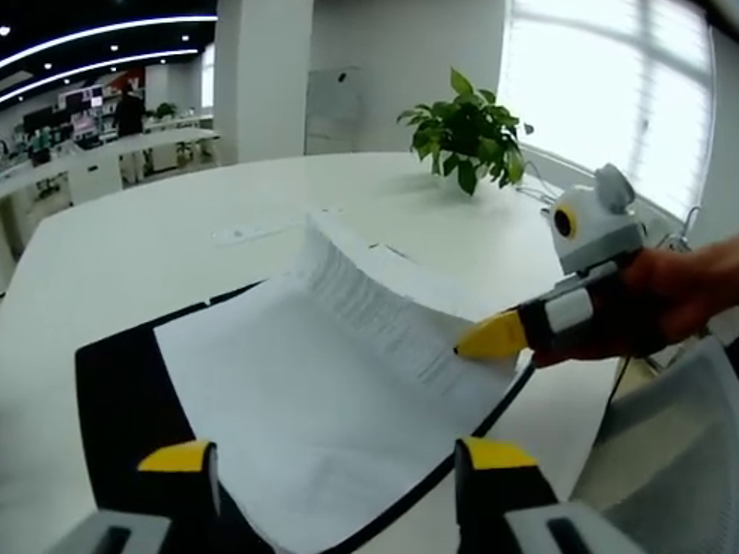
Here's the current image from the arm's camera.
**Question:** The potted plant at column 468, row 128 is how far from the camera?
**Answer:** 0.831 meters

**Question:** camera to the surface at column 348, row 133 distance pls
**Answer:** 3.210 meters

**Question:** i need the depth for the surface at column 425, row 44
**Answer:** 2.296 meters

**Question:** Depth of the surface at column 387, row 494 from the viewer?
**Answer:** 0.191 meters

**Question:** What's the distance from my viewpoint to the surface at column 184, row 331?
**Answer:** 0.304 meters

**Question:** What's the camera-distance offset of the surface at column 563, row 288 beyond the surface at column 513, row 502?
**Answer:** 0.141 meters

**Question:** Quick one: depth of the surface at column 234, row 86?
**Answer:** 2.230 meters

